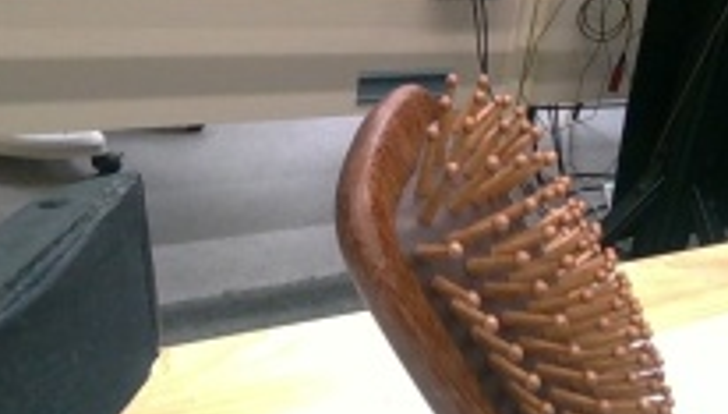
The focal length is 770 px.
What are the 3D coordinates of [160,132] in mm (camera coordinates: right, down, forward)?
(-544, -205, 2131)

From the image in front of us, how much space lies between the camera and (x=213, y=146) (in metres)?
2.073

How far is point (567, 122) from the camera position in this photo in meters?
1.962

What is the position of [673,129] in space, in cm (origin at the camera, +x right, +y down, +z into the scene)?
(58.4, -14.6, 139.2)

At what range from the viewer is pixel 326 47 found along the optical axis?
1.430 metres

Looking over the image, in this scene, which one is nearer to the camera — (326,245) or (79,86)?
(79,86)

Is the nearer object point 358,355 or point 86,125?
point 358,355

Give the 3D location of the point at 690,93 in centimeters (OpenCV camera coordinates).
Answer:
(59.7, -20.6, 133.8)

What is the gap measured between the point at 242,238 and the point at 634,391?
155.4 cm

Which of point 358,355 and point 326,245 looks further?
point 326,245

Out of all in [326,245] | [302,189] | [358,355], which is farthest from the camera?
[302,189]

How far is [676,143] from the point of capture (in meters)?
1.392

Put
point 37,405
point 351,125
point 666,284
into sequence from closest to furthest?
point 37,405
point 666,284
point 351,125

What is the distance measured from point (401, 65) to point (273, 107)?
0.262m

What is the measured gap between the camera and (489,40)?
1.533m

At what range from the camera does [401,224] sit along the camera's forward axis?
0.148 metres

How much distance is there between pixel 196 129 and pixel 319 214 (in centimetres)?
54.3

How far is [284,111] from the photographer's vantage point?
1.477 metres

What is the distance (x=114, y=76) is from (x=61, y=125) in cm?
12.3

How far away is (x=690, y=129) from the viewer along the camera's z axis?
4.430 ft

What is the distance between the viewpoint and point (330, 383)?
42.1 centimetres

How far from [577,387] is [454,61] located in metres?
1.430

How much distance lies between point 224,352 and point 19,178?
5.169 feet
